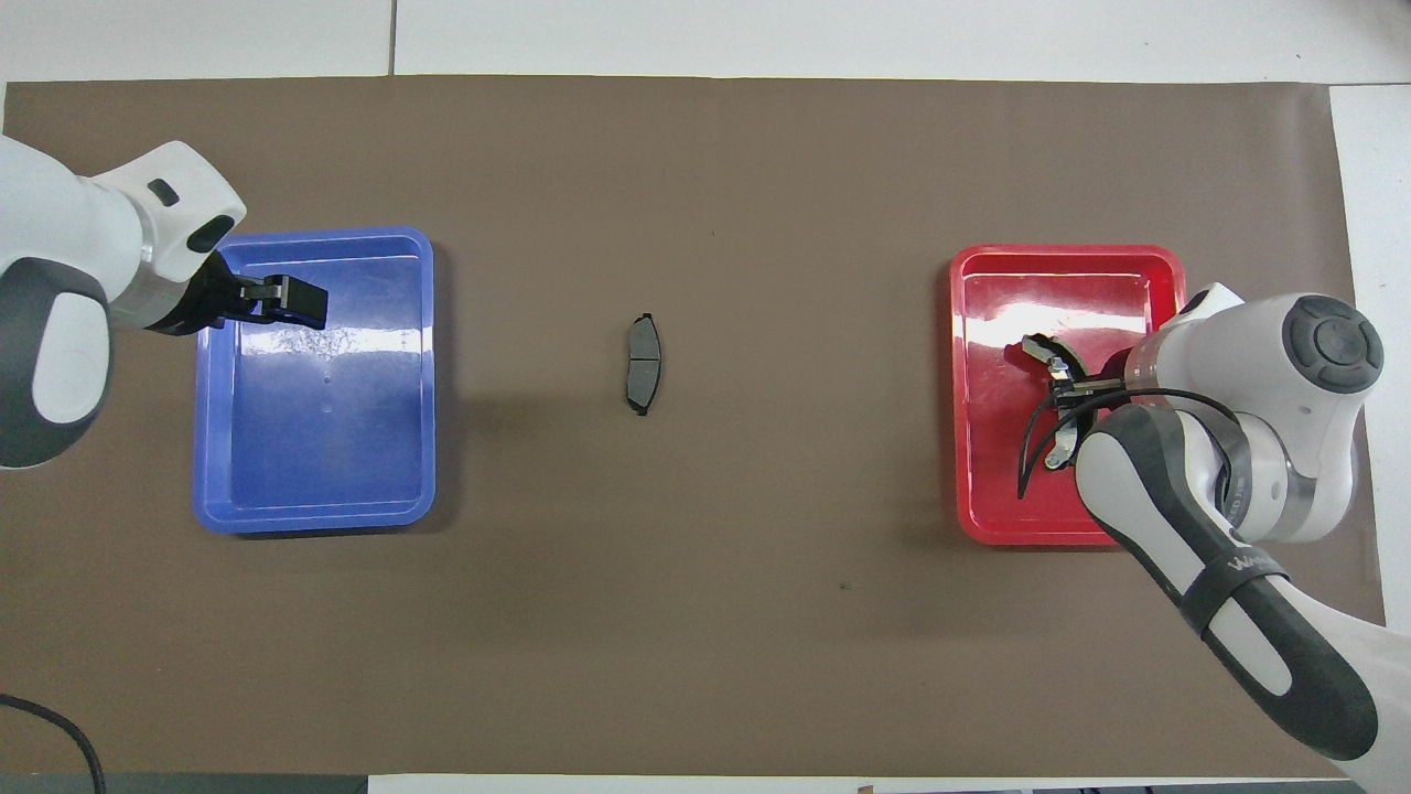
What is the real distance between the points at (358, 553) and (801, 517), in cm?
49.4
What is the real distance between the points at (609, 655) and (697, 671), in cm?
9.8
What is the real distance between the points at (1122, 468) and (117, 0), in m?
1.211
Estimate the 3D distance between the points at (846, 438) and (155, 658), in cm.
79.6
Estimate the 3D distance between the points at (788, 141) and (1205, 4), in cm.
53.8
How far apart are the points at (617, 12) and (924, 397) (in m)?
0.588
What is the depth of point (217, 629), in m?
0.832
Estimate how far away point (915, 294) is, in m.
0.876
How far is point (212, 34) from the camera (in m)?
0.918
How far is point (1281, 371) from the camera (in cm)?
49.9
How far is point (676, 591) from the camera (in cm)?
83.7
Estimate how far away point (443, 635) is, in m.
0.829
